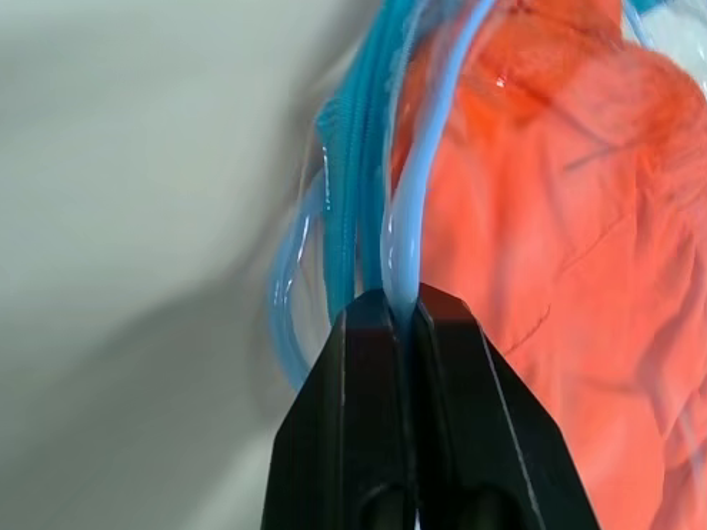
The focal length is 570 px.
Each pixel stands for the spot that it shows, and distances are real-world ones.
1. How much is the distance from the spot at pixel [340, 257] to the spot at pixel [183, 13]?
6.6 centimeters
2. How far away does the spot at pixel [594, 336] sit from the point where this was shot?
14.7 centimeters
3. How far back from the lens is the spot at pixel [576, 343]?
14.2 centimeters
